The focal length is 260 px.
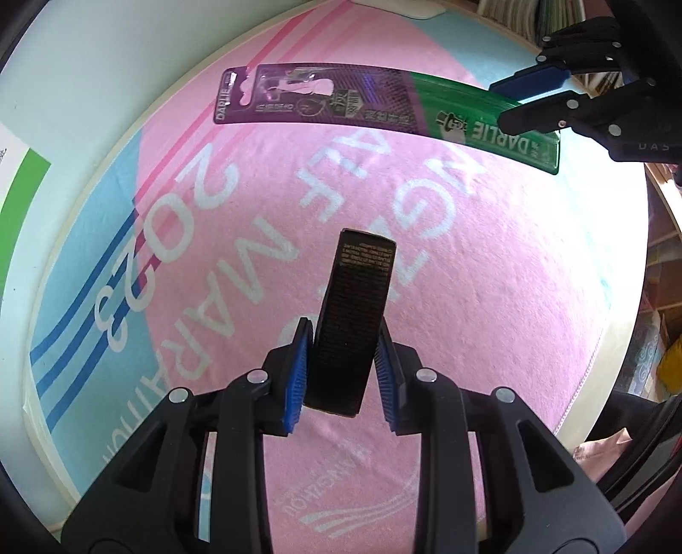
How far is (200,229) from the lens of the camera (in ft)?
0.751

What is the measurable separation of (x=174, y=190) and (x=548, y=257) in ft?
1.304

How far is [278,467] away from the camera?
17.6 cm

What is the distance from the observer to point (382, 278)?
0.343ft

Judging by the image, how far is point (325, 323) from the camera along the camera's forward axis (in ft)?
0.343

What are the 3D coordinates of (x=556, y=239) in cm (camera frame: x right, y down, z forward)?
(21.5, -3.0, 19.9)

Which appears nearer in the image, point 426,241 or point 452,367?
point 452,367

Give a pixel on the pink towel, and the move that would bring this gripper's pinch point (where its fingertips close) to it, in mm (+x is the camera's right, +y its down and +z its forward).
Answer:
[469,298], offset (104, -11, 67)

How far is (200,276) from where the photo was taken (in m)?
0.218

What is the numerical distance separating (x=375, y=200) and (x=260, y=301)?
0.130m

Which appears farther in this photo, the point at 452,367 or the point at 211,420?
the point at 452,367

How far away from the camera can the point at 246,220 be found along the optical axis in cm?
22.7

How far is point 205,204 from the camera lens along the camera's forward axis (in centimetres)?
23.5

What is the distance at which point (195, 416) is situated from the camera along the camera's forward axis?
0.060 meters

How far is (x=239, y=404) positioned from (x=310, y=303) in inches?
5.68

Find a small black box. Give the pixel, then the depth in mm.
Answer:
(353, 315), 105 mm

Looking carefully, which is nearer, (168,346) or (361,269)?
(361,269)

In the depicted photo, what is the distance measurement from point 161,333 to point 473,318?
28.5cm

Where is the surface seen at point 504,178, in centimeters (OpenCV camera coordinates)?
(16.3, -9.1, 21.8)
